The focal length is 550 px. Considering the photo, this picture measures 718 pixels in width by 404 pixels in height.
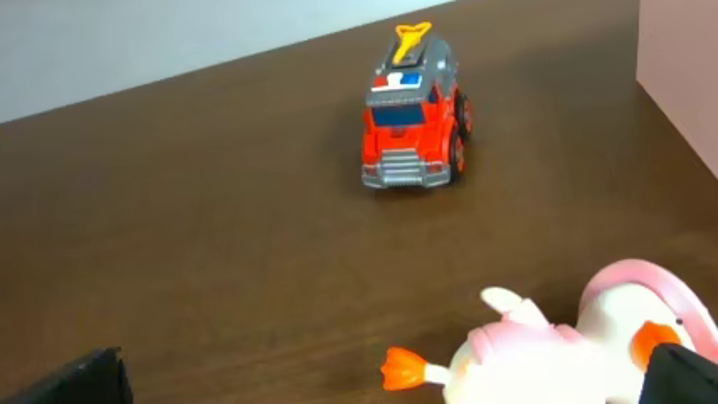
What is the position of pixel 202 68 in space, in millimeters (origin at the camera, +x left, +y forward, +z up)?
(173, 613, 149)

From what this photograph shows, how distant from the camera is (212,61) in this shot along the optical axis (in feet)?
1.996

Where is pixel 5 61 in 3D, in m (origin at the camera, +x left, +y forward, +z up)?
(0.382, 0.605, 0.153)

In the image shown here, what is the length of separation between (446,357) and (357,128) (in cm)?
22.1

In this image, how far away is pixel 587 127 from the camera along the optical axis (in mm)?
354

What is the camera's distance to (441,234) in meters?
0.319

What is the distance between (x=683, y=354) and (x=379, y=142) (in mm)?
260

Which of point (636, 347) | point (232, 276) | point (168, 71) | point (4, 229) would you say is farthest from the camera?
point (168, 71)

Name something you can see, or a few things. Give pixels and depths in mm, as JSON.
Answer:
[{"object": "red toy truck", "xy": [414, 133], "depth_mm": 324}, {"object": "duck", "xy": [557, 374], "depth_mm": 190}]

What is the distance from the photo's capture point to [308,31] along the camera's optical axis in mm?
589

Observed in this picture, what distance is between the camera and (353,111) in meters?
0.452

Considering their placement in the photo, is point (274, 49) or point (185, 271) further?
point (274, 49)

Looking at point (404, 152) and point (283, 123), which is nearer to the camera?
point (404, 152)

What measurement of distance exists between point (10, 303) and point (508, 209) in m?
0.338

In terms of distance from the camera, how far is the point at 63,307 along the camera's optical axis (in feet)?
1.201

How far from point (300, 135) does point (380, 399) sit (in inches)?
9.83

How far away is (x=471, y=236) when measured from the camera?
311mm

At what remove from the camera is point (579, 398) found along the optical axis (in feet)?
0.620
